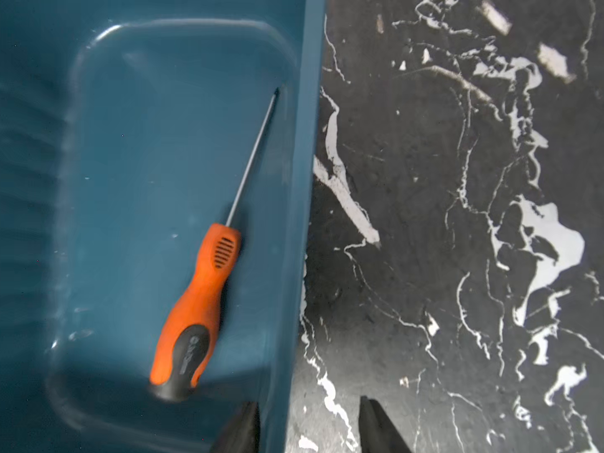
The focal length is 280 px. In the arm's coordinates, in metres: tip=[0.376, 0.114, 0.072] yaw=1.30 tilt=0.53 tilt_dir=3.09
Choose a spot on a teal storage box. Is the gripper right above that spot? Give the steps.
Teal storage box: pixel (7, 217)
Where the gripper would land: (324, 360)
Gap right in the image ≈ -0.167 m
Gap up in the image ≈ 0.070 m
Image right, in the arm's axes = (cos(yaw), sin(yaw)) = (cos(1.30), sin(1.30)) = (0.267, 0.964)
Image up, in the arm's axes = (-sin(yaw), cos(yaw)) = (-0.964, 0.267)
Move = gap right × image right + gap up × image up = -0.167 × (0.267, 0.964) + 0.070 × (-0.964, 0.267) = (-0.112, -0.142) m
Target = tip + move = (0.376, 0.114) + (-0.112, -0.142) = (0.264, -0.028) m
Distance to move = √((-0.112)² + (-0.142)²) = 0.181 m
Lined up (within 0.02 m)? 0.181 ≥ 0.02, so no
